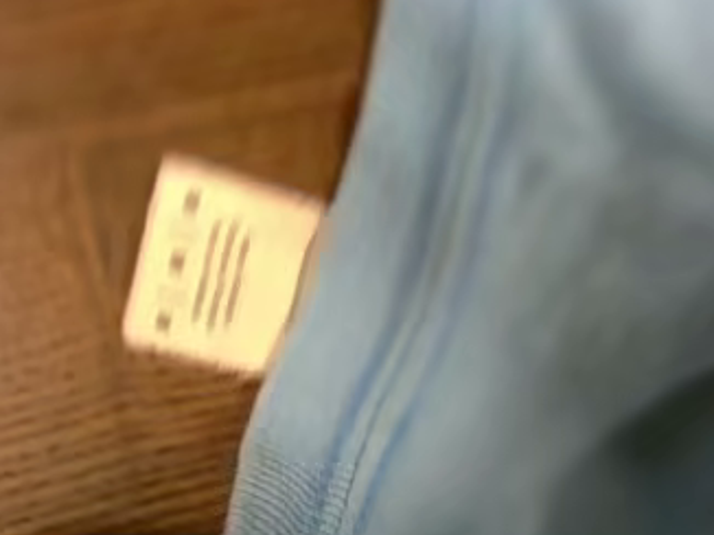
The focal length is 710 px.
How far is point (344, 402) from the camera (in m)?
0.107
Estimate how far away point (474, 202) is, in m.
0.108
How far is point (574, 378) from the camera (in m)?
0.115
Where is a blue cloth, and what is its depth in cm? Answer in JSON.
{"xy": [653, 417], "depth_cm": 11.9}
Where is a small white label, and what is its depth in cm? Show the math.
Pixel: (231, 226)
Edge pixels: (188, 355), (245, 178)
Size in pixels = sqrt((245 - 188)^2 + (355 - 178)^2) = 186 px
Real size ≈ 2.7 cm
Depth = focal length * real size / size in pixels = 710 * 2.7 / 186 = 10.3 cm
